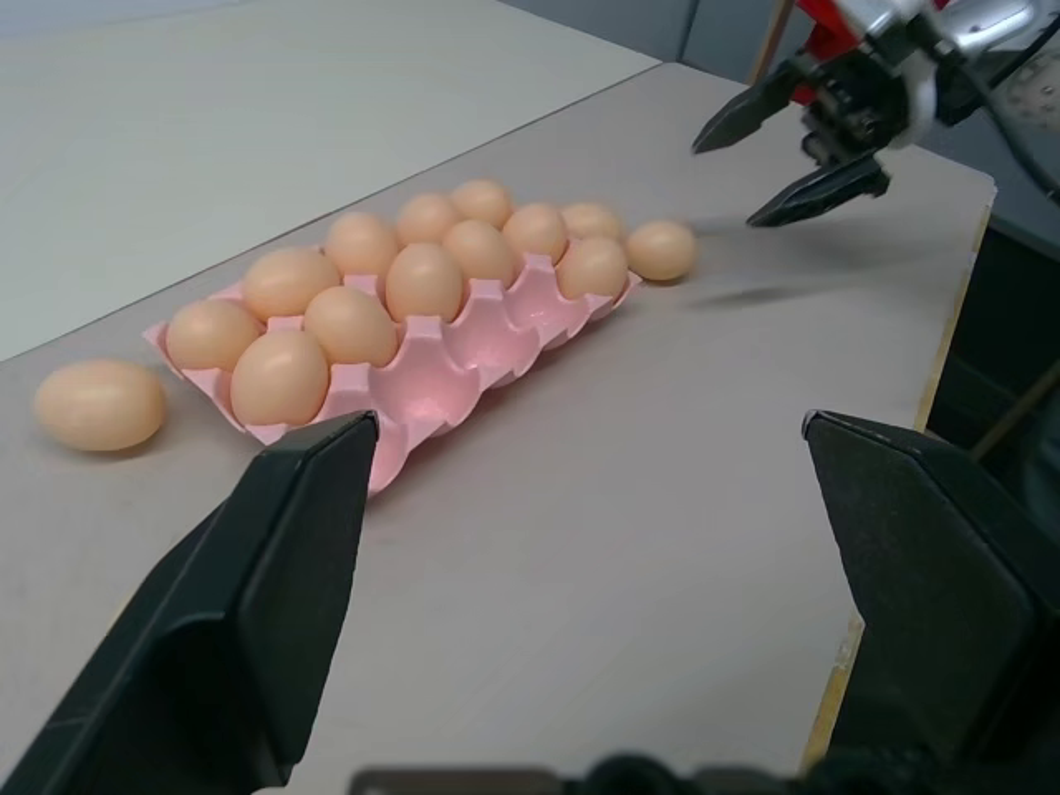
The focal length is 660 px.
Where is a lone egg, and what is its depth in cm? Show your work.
Position in the image: (100, 406)
Opposite edges: (100, 360), (100, 451)
Span in pixels = 451 − 360 = 91 px
True span ≈ 3.7 cm
Distance = focal length × true span / span in pixels = 660 × 3.7 / 91 = 26.8 cm
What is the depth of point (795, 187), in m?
0.373
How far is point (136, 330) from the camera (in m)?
0.328
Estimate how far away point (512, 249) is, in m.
0.377
